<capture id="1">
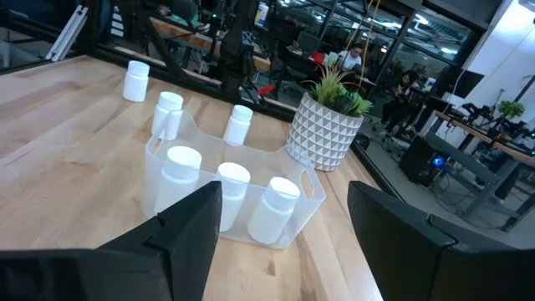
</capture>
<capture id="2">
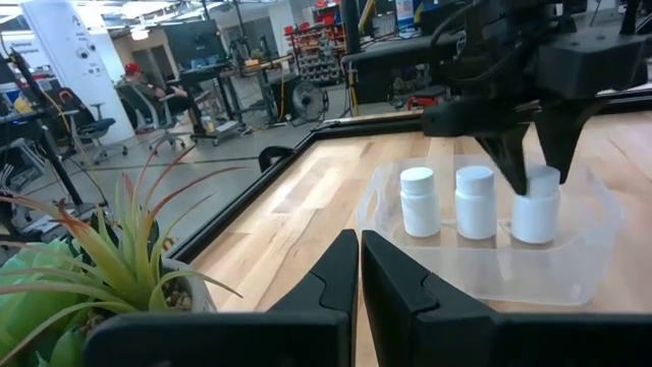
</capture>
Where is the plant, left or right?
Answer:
Left
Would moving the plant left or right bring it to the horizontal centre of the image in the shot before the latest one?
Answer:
Left
